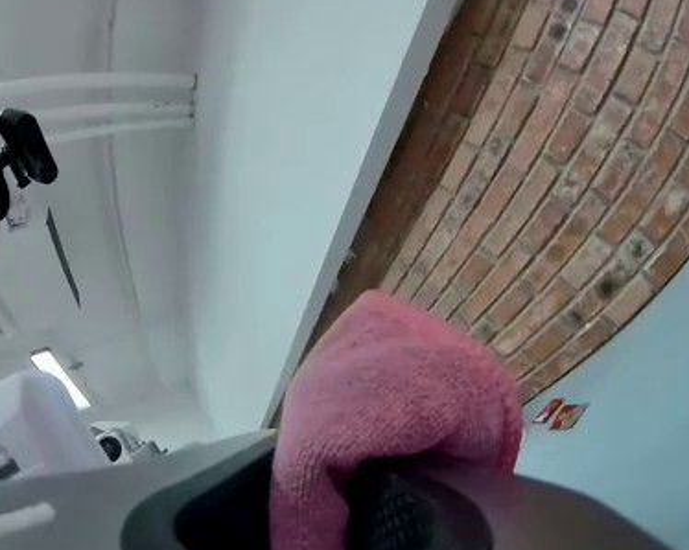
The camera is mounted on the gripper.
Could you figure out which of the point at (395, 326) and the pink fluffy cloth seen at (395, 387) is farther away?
The point at (395, 326)

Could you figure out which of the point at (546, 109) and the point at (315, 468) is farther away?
The point at (546, 109)

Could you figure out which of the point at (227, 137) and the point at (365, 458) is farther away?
The point at (227, 137)

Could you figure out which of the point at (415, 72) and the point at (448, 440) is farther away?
The point at (415, 72)

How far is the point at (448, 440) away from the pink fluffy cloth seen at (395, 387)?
26 mm

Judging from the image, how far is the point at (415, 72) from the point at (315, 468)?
747 mm

